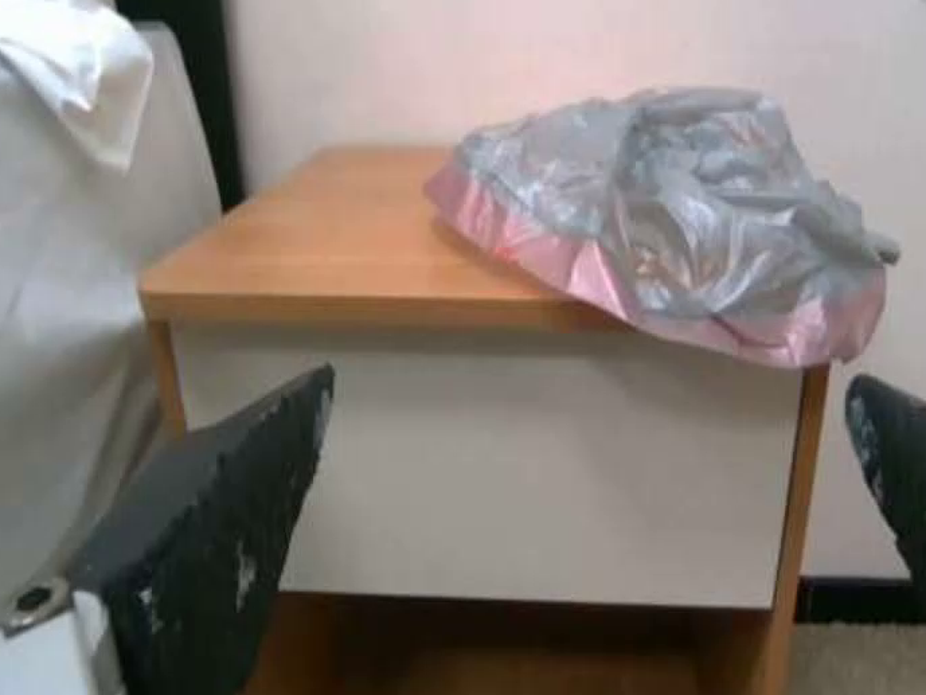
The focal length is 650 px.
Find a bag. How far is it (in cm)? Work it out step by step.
Pixel: (674, 221)
Opposite edges: (511, 122), (884, 299)
Apparent size = sqrt((884 - 511)^2 + (299 - 122)^2) = 413 px
Real size ≈ 21.8 cm
Distance from the camera = focal length * real size / apparent size = 650 * 21.8 / 413 = 34.3 cm
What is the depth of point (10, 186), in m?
0.368
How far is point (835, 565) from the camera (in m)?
0.779
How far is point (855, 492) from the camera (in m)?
0.747
